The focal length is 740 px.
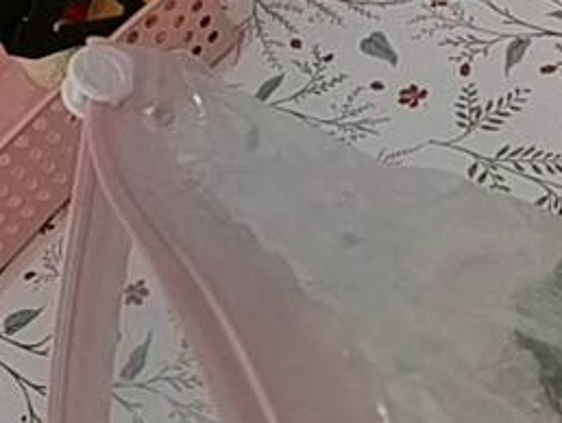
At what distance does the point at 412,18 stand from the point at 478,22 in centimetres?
4.3

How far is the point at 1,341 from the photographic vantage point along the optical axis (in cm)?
44.5

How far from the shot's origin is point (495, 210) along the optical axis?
1.252ft

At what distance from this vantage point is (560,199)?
1.241 feet

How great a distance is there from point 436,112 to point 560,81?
7.7cm

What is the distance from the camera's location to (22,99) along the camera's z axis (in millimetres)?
536

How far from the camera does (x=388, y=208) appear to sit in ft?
1.327

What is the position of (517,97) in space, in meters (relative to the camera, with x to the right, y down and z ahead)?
(0.136, -0.069, 0.417)

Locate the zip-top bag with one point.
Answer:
(552, 308)

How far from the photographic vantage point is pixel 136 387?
0.404 m

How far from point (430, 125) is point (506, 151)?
1.89 inches

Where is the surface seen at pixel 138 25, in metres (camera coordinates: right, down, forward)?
(-0.085, -0.110, 0.425)

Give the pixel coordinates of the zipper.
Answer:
(236, 373)

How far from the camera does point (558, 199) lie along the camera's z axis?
1.242 ft

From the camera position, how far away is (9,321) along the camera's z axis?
1.476ft
